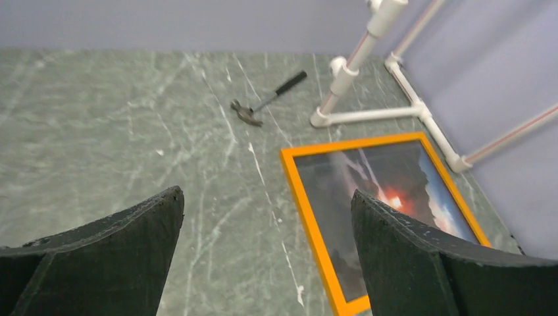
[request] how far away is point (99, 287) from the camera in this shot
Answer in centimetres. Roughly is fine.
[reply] 8 cm.
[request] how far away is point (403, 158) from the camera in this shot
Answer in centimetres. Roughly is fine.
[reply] 72 cm.
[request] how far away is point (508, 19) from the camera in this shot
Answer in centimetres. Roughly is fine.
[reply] 70 cm.
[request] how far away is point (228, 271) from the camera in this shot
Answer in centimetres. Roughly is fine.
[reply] 47 cm.
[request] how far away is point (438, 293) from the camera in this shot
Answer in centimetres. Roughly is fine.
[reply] 7 cm.
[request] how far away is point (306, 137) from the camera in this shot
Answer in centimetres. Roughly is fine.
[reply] 66 cm.
